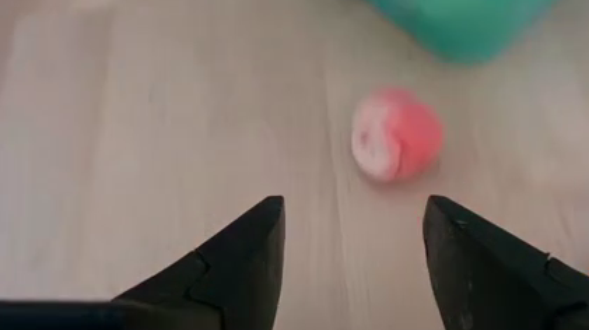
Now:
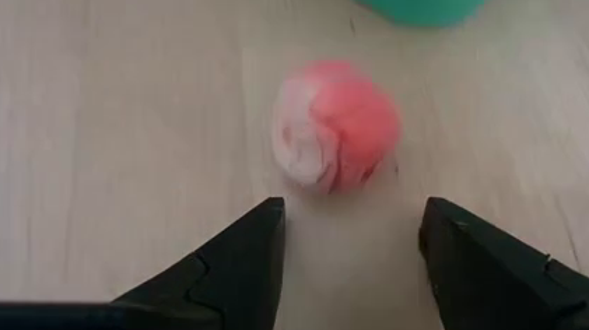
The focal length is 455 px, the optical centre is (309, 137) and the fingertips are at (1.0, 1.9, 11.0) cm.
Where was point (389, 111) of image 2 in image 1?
[436, 129]
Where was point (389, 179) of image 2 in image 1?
[433, 177]
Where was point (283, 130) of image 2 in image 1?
[361, 136]
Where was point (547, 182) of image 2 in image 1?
[551, 182]
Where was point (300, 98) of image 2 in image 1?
[374, 112]
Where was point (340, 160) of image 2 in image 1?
[401, 159]
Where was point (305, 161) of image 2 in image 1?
[376, 159]
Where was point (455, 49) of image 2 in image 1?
[487, 80]
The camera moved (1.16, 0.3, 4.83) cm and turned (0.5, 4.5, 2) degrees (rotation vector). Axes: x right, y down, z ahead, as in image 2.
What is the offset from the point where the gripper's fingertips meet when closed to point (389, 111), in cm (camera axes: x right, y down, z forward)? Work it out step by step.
Match in image 1: (436, 129)
Lens distortion: small, but the shift is too small to rely on once the turn is undone
Estimated depth ≈ 10.4 cm
Right of the camera = (x - centre x) × depth / focal length = (389 - 309) × 10.4 / 455 = 1.8 cm
Down from the camera = (y - centre y) × depth / focal length = (111 - 137) × 10.4 / 455 = -0.6 cm
Offset = (right, down, depth) - fingertips = (1.8, -0.6, 10.4) - (1.0, 1.9, 11.0) = (0.8, -2.5, -0.6) cm
Between the fingers? no
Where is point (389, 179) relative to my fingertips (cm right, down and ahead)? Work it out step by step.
Match in image 1: (433, 177)
Lens distortion: small
Corrected for the turn = (433, 177) rotated by (-0.5, -4.5, -2) degrees = (397, 177)
Parallax in x = 397 - 389 = 8 px, too small to triangulate
Estimated depth ≈ 11.5 cm
Right of the camera = (x - centre x) × depth / focal length = (389 - 309) × 11.5 / 455 = 2.0 cm
Down from the camera = (y - centre y) × depth / focal length = (179 - 137) × 11.5 / 455 = 1.1 cm
Offset = (right, down, depth) - fingertips = (2.0, 1.1, 11.5) - (1.0, 1.9, 11.0) = (1.0, -0.8, 0.5) cm
Between the fingers? maybe
